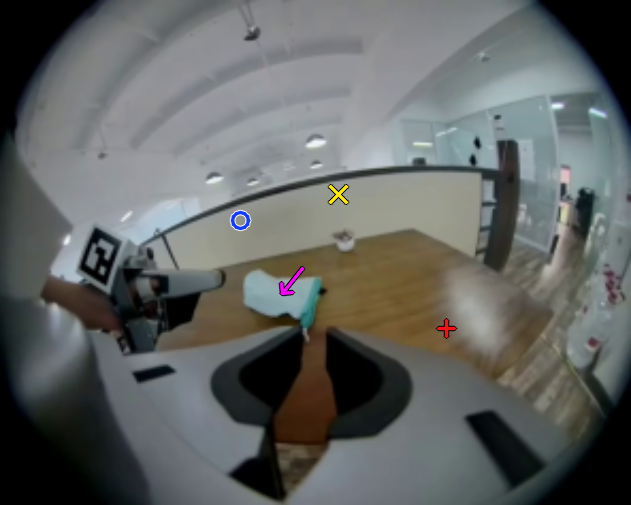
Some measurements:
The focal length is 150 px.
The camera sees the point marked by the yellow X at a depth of 57.0 centimetres.
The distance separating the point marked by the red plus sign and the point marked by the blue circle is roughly 73.3 centimetres.
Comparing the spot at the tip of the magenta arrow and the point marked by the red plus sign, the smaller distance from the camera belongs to the point marked by the red plus sign.
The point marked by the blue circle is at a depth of 59.5 centimetres.
